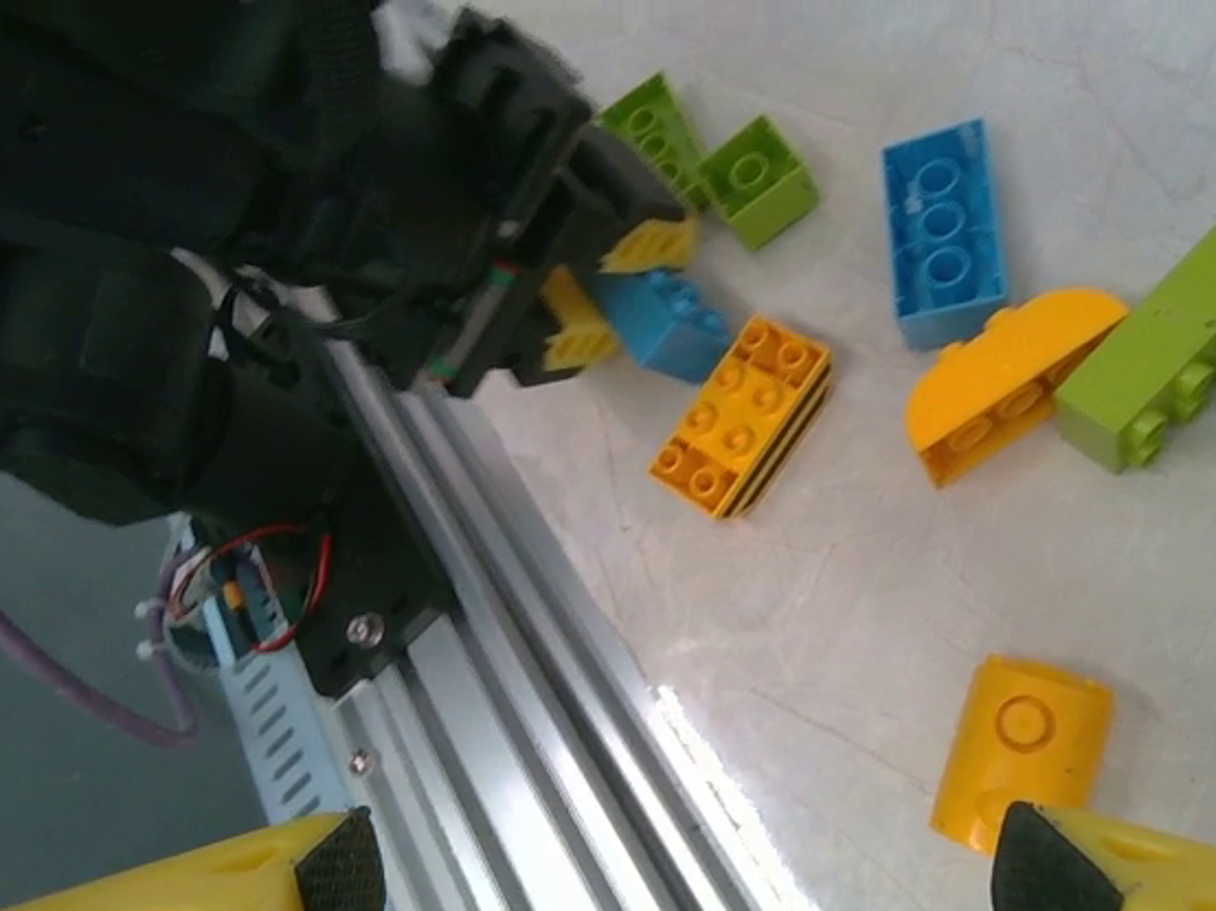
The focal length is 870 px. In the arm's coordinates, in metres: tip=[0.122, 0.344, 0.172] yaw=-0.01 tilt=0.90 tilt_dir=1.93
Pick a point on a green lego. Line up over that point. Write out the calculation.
Green lego: at (1188, 339)
Where the gripper would land: (936, 852)
Offset right in the picture ≈ 0.079 m
Offset up in the picture ≈ 0.116 m
Picture right, in the arm's axes = (cos(yaw), sin(yaw)) = (cos(-0.01), sin(-0.01)) = (1.000, -0.010)
Picture up, in the arm's axes = (-sin(yaw), cos(yaw)) = (0.010, 1.000)
Move = offset right × picture right + offset up × picture up = 0.079 × (1.000, -0.010) + 0.116 × (0.010, 1.000) = (0.080, 0.115) m
Target = tip + move = (0.122, 0.344) + (0.080, 0.115) = (0.202, 0.459) m
Distance to move = √(0.080² + 0.115²) = 0.140 m
Lined up before moving (within 0.02 m)? 0.140 ≥ 0.02, so no
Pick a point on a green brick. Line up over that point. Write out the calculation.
Green brick: at (758, 185)
Where the gripper would land: (936, 852)
Offset right in the picture ≈ -0.032 m
Offset up in the picture ≈ 0.214 m
Picture right, in the arm's axes = (cos(yaw), sin(yaw)) = (cos(-0.01), sin(-0.01)) = (1.000, -0.010)
Picture up, in the arm's axes = (-sin(yaw), cos(yaw)) = (0.010, 1.000)
Move = offset right × picture right + offset up × picture up = -0.032 × (1.000, -0.010) + 0.214 × (0.010, 1.000) = (-0.030, 0.214) m
Target = tip + move = (0.122, 0.344) + (-0.030, 0.214) = (0.092, 0.558) m
Distance to move = √((-0.030)² + 0.214²) = 0.216 m
Lined up before moving (within 0.02 m)? 0.216 ≥ 0.02, so no
